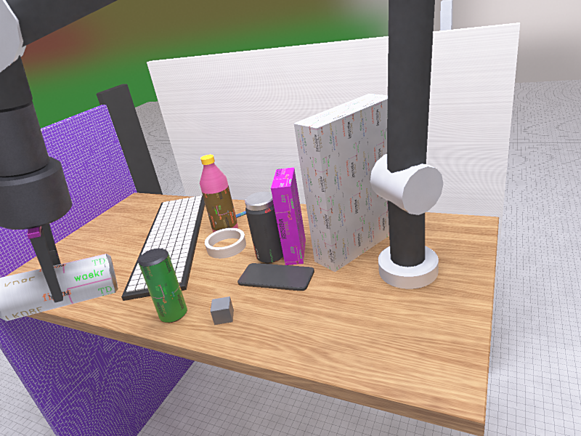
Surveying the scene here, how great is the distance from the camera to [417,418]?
58.2cm

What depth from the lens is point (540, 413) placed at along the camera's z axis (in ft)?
4.367

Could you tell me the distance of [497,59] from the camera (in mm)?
1012

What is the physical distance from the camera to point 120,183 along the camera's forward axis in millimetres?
1334

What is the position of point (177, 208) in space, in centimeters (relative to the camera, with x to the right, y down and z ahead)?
(-31.0, -2.7, 119.2)

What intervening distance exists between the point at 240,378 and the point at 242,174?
2.515ft

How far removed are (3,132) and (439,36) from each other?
0.949 metres

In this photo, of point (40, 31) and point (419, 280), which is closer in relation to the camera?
point (40, 31)

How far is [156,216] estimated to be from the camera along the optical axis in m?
1.170

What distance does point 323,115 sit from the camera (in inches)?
30.29

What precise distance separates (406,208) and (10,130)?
1.760 ft

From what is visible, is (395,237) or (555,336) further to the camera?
(555,336)

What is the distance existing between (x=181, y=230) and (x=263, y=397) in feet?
2.573

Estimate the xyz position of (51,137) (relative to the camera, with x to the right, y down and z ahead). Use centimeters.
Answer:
(-61.6, -20.7, 111.9)

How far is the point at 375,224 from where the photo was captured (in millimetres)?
896

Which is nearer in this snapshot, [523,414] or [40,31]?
[40,31]

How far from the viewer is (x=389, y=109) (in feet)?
2.192
